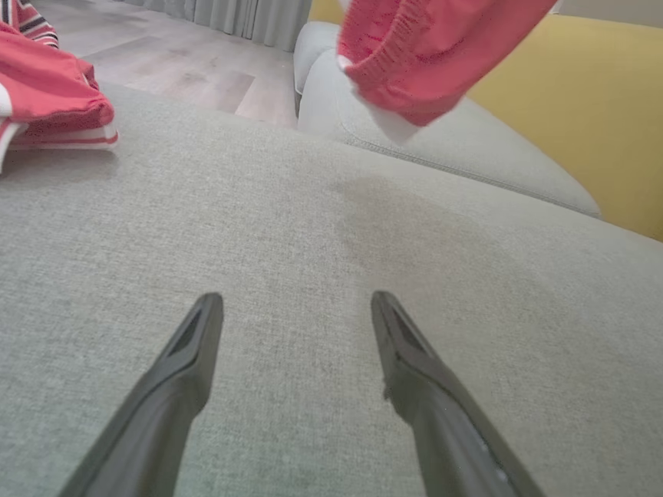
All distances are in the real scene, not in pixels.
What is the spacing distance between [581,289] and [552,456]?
16.0 cm

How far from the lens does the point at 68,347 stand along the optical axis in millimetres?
134

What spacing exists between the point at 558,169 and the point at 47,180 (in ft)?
2.91

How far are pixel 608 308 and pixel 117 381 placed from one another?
31.8cm

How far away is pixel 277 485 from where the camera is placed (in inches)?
4.91

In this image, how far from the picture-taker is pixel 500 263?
0.28 m

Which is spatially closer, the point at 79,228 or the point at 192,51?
the point at 79,228

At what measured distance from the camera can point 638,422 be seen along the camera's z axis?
204mm

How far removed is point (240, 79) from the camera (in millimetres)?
2106

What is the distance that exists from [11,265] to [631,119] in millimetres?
1047

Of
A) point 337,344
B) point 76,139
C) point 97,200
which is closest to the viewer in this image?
point 337,344

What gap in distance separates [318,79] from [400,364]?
122.0 cm

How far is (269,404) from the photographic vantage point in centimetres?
14.4

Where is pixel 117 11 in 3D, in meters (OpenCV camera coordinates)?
(-1.561, -1.744, 2.680)

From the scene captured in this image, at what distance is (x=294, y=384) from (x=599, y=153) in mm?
976

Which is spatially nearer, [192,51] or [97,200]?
[97,200]

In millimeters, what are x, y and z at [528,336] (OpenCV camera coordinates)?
(115, 52, 226)

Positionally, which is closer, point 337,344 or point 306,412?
point 306,412

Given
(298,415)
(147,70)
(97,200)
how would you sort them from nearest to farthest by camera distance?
1. (298,415)
2. (97,200)
3. (147,70)

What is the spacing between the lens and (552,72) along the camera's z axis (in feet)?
3.67

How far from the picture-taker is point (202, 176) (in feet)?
0.84

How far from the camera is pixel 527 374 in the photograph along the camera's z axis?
0.20 metres

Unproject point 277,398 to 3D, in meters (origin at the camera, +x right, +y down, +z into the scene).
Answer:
(-0.022, 0.061, 0.147)
